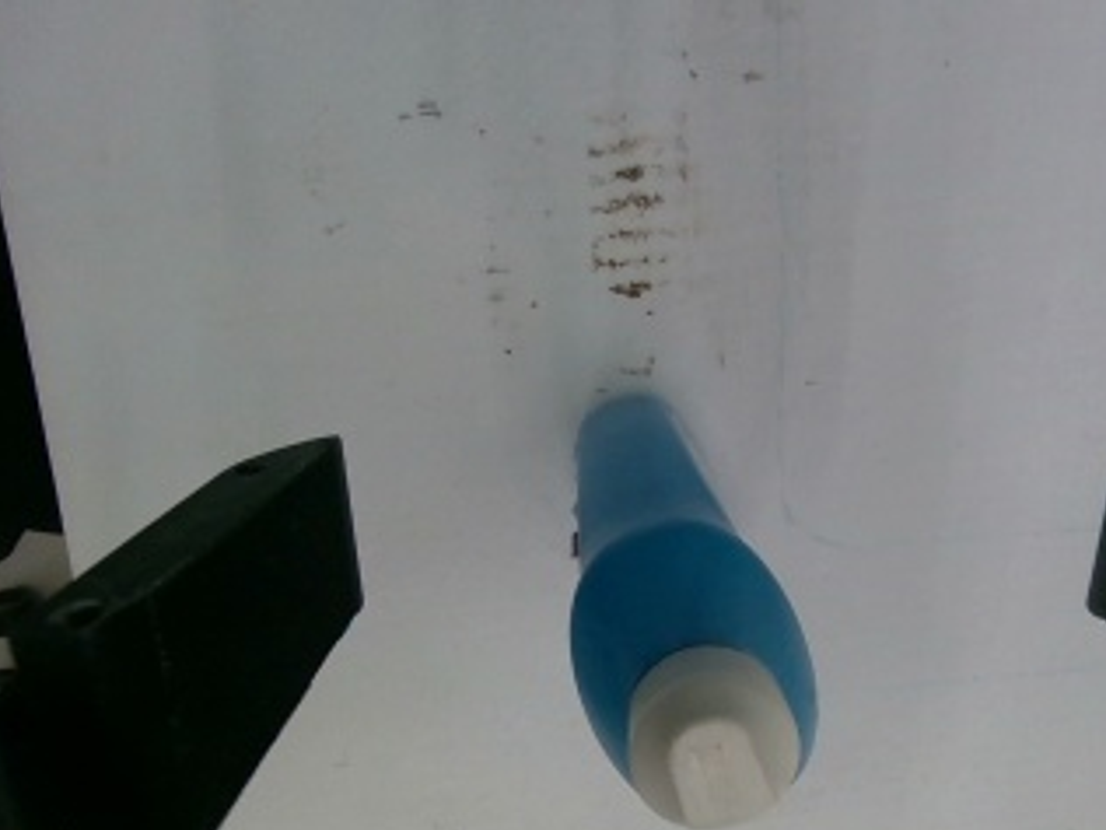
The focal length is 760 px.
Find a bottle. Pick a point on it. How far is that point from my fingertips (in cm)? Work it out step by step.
Where the fingertips would meet: pixel (710, 464), depth ≈ 11.2 cm
Bottle: pixel (680, 597), depth ≈ 15.9 cm
Forward = object depth - fingertip depth = 15.9 - 11.2 = 4.7 cm
Right of the fingertips ≈ -0.2 cm
Down from the fingertips ≈ 3.0 cm
Straight-line distance = sqrt(forward^2 + right^2 + down^2) = sqrt(4.7^2 + (-0.2)^2 + 3.0^2) = 5.6 cm
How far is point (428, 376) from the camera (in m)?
0.311
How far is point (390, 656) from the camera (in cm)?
33.5
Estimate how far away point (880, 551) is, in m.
0.342
